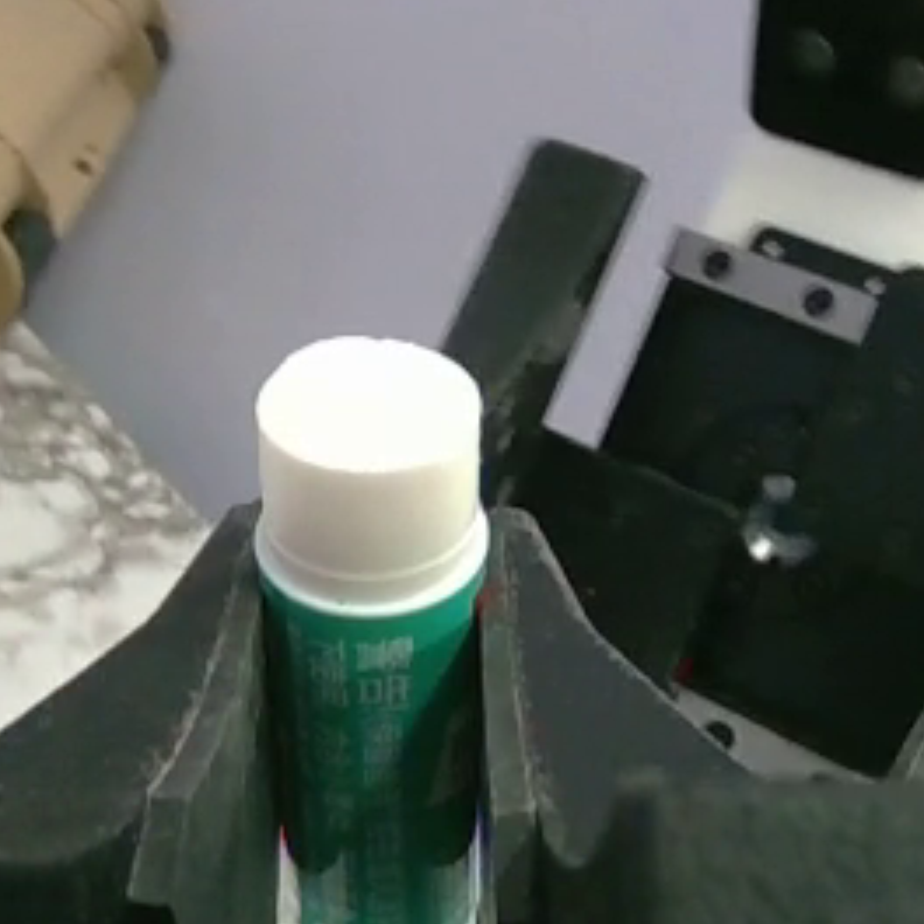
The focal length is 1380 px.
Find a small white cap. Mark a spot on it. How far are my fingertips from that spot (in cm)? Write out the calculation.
Where the fingertips would meet: pixel (390, 541), depth ≈ 14.9 cm
Small white cap: pixel (365, 421), depth ≈ 10.9 cm
Ahead = object depth - fingertip depth = 10.9 - 14.9 = -4.0 cm
Right of the fingertips ≈ 0.0 cm
Down from the fingertips ≈ -1.4 cm
Total distance = √(ahead² + right² + down²) = √((-4.0)² + 0.0² + (-1.4)²) = 4.2 cm
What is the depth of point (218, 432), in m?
0.896
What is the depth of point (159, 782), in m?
0.077
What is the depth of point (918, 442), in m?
0.227
